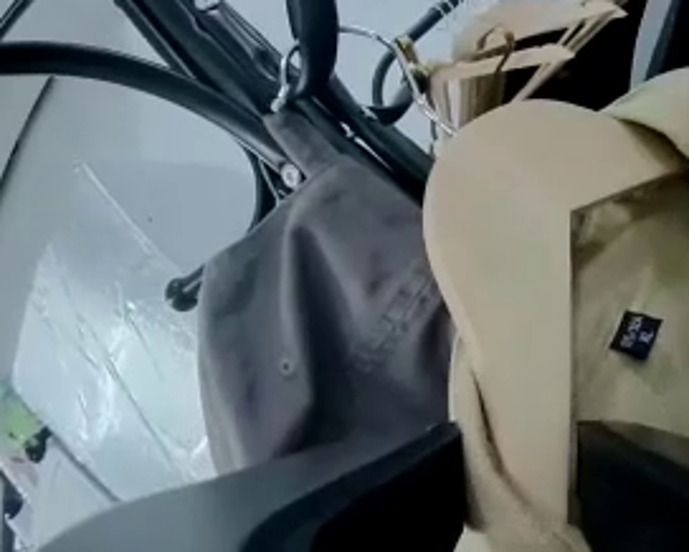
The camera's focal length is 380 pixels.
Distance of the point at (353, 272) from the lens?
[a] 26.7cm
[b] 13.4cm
b
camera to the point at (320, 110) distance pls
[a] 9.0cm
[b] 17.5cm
b
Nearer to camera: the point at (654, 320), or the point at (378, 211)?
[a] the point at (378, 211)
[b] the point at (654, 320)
b
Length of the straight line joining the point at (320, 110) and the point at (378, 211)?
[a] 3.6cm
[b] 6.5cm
b
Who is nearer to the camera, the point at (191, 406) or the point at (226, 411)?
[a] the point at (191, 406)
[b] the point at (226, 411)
b
